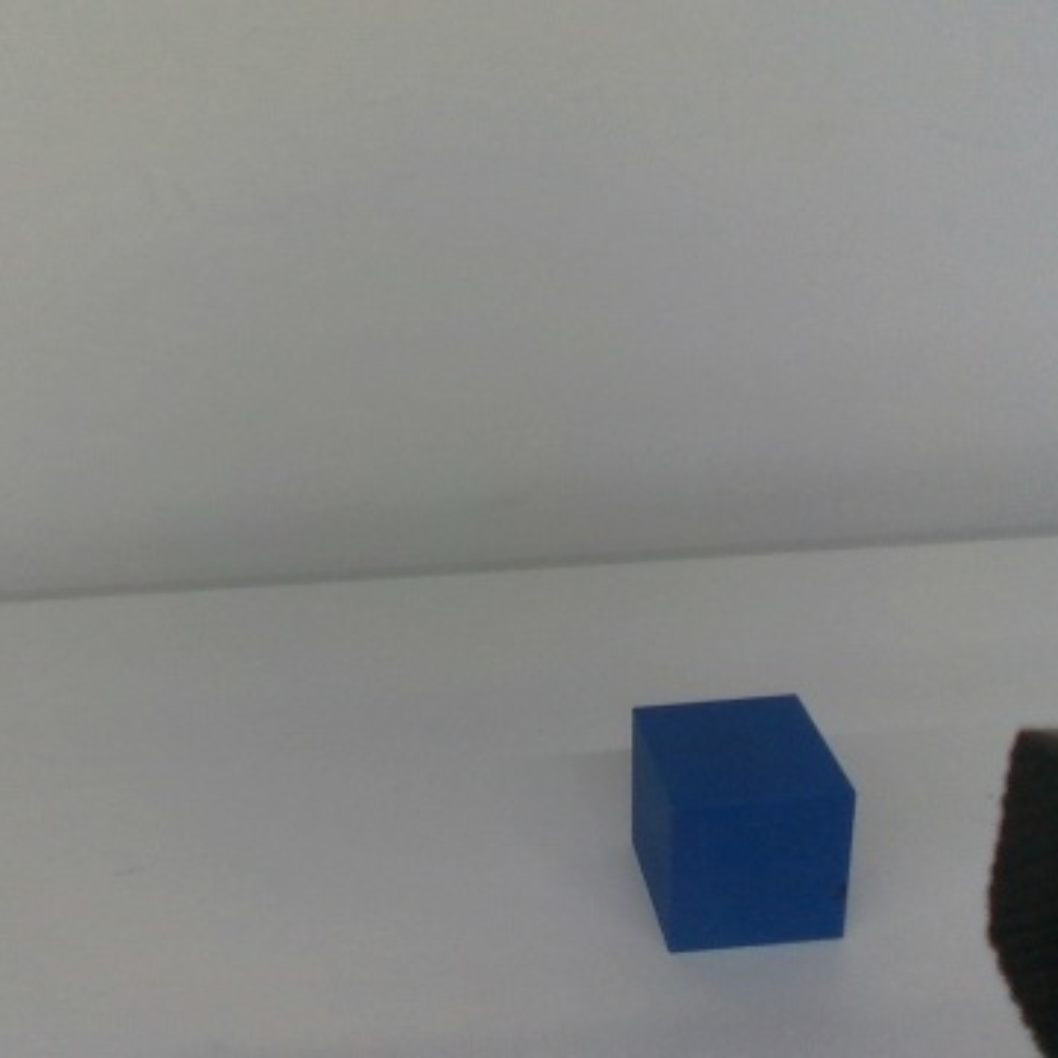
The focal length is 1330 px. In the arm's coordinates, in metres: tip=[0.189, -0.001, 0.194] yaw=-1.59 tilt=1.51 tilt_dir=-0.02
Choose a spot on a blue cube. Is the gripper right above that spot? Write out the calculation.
Blue cube: pixel (742, 818)
Spot straight below the gripper: below the image
Gap right in the image ≈ 0.077 m
Gap up in the image ≈ 0.192 m
Image right, in the arm's axes = (cos(yaw), sin(yaw)) = (cos(-1.59), sin(-1.59)) = (-0.019, -1.000)
Image up, in the arm's axes = (-sin(yaw), cos(yaw)) = (1.000, -0.019)
Move = gap right · image right + gap up · image up = 0.077 · (-0.019, -1.000) + 0.192 · (1.000, -0.019) = (0.191, -0.081) m
Target = tip + move = (0.189, -0.001) + (0.191, -0.081) = (0.380, -0.082) m
Distance to move = √(0.191² + (-0.081)²) = 0.207 m
Lined up (within 0.02 m)? 0.207 ≥ 0.02, so no
